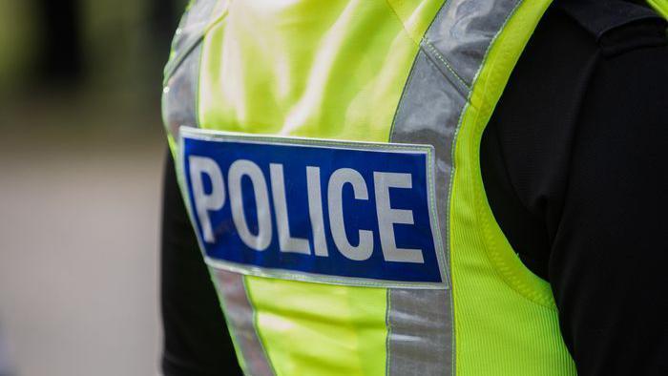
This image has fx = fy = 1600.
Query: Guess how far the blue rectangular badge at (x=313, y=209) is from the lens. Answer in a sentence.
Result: Along the camera's viewing axis, the blue rectangular badge at (x=313, y=209) is 158 cm out.
